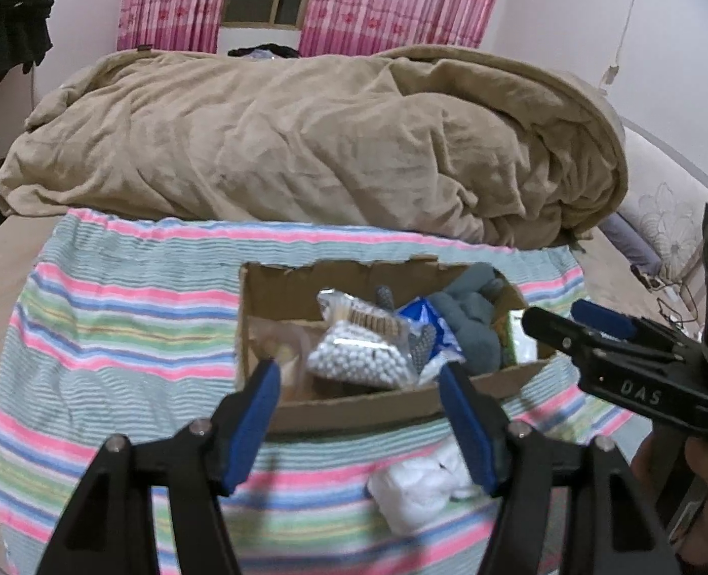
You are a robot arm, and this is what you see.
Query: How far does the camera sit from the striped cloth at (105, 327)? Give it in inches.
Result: That's 9.0 inches.
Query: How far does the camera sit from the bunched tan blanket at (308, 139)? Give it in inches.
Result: That's 14.4 inches.
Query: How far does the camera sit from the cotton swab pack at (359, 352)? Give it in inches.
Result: That's 7.2 inches.
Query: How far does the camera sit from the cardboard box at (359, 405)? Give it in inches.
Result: That's 7.0 inches.
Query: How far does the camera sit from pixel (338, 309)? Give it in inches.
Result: That's 8.6 inches.
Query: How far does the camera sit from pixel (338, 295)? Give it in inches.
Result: That's 9.3 inches.
